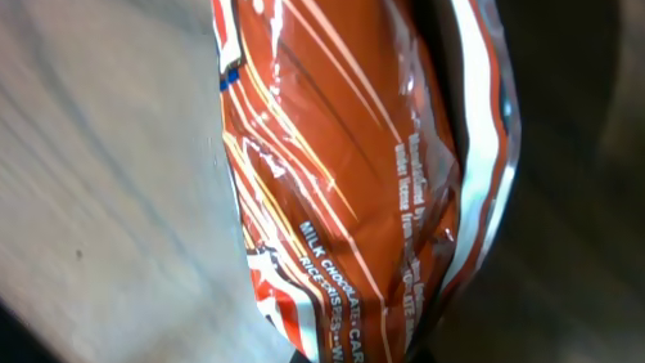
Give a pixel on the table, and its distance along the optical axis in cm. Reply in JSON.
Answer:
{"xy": [62, 146], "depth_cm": 13.6}

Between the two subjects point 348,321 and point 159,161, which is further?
point 159,161

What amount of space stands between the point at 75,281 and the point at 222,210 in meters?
0.090

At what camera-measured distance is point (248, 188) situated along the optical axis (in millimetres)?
70

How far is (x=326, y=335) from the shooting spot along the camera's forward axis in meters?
0.068

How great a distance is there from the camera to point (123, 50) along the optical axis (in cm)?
11.0

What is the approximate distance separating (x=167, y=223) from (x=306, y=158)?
0.079 meters

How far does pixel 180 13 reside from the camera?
0.098m

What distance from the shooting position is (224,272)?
0.410 feet

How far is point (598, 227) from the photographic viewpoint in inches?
2.87

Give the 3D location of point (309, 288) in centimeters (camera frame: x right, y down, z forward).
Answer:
(-0.2, 1.8, 6.9)

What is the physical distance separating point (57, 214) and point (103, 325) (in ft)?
0.159

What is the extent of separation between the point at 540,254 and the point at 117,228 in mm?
126

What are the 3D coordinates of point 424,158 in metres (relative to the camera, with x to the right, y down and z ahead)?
(0.016, -0.004, 0.064)

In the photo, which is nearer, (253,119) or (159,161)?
(253,119)

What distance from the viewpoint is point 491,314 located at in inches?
3.53

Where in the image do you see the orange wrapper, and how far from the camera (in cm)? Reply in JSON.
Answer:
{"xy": [346, 173], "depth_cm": 6.3}

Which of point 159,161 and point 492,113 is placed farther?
point 159,161

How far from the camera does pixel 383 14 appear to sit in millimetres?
60
